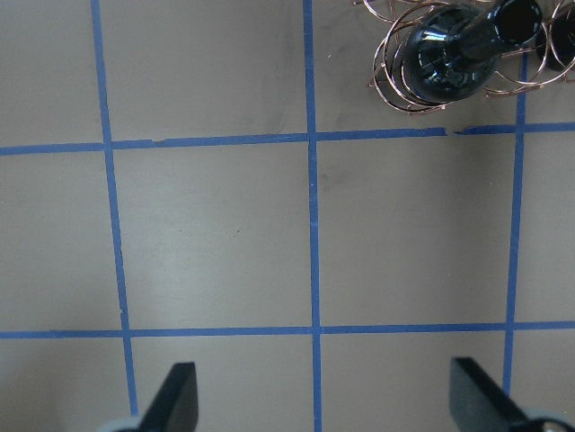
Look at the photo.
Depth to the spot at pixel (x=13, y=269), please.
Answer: 529mm from the camera.
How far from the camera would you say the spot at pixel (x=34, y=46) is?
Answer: It's roughly 482mm from the lens.
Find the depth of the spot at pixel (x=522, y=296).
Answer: Around 505mm.
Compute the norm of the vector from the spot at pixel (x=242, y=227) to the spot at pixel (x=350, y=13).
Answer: Somewhere around 274mm.
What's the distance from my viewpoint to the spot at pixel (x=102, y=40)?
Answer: Close to 478mm.
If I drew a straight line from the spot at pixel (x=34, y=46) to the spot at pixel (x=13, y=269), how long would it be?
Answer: 277mm
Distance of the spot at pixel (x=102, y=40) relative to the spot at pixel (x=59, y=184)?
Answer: 179mm or so.
